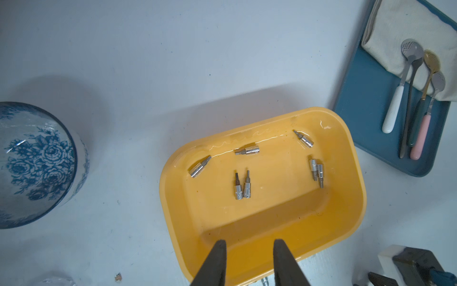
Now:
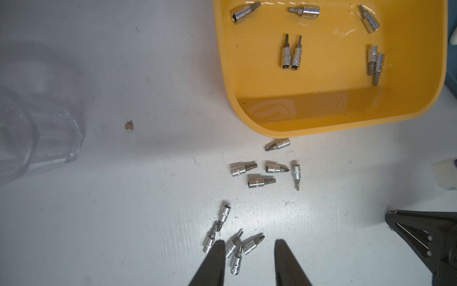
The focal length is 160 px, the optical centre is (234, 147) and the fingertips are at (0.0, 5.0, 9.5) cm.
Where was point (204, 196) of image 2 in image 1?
out of view
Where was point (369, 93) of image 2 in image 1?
[318, 193]
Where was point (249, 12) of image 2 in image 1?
[202, 168]
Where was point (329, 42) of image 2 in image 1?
[274, 164]
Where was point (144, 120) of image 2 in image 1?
[130, 269]
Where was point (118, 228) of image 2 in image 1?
out of view
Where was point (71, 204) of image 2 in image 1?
out of view
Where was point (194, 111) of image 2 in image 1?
[168, 251]
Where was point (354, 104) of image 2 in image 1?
[306, 207]
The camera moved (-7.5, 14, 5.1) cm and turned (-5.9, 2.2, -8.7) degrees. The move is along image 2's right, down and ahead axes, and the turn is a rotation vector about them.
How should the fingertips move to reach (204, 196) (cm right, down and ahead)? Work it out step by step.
In image 1: out of view, so can't triangulate
Estimated depth ≈ 20.0 cm
Right of the camera ≈ -3.9 cm
Down from the camera ≈ 5.7 cm
Offset = (right, down, depth) - fingertips = (-3.9, 5.7, 20.0) - (0.0, 5.0, 9.5) = (-3.9, 0.7, 10.5) cm
Between the fingers? no
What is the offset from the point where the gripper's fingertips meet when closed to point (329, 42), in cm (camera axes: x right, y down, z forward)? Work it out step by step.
In image 1: (274, 164)
Lens distortion: small, but non-square pixels can throw off triangulation
Estimated depth ≈ 21.9 cm
Right of the camera ≈ 12.9 cm
Down from the camera ≈ -13.5 cm
Offset = (right, down, depth) - fingertips = (12.9, -13.5, 21.9) - (0.0, 5.0, 9.5) = (12.9, -18.5, 12.4) cm
Between the fingers? no
